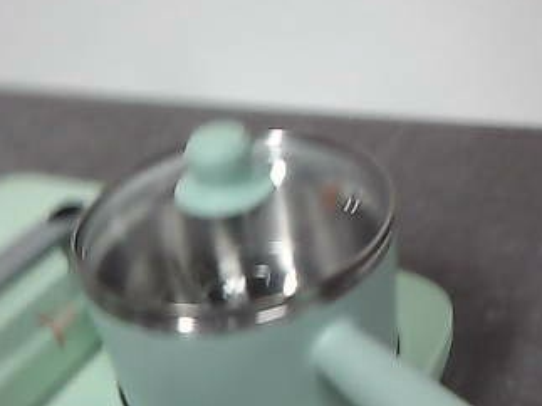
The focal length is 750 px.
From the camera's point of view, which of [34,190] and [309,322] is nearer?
[309,322]

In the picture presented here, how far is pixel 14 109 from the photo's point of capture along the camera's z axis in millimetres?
946

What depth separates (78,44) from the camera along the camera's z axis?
93.2cm

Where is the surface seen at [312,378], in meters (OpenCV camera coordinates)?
(0.019, 0.078, 0.330)

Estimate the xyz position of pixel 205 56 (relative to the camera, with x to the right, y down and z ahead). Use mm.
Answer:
(-72, -162, 860)

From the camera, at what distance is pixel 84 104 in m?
0.925

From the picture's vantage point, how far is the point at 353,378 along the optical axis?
30.8cm

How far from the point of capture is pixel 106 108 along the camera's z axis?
910 millimetres

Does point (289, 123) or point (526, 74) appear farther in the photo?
point (289, 123)

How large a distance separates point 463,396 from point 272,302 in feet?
0.613

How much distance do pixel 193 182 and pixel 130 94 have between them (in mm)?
603

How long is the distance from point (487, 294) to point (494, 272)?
2.6 centimetres

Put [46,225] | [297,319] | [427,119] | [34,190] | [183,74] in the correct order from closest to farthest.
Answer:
[297,319] < [46,225] < [34,190] < [427,119] < [183,74]

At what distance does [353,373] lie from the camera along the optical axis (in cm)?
30.9

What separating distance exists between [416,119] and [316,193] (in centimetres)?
40.0

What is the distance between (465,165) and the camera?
67.3cm

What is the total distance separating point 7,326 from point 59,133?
488 millimetres

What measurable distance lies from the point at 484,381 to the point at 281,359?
182mm

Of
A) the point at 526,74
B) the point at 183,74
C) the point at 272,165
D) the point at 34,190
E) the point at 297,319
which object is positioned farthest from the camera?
the point at 183,74

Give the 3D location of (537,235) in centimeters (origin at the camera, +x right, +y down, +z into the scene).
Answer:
(20.2, 2.5, 56.7)

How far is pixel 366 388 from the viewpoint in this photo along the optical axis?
30.0 cm

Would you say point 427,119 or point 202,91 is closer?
point 427,119

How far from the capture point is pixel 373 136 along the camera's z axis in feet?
2.448
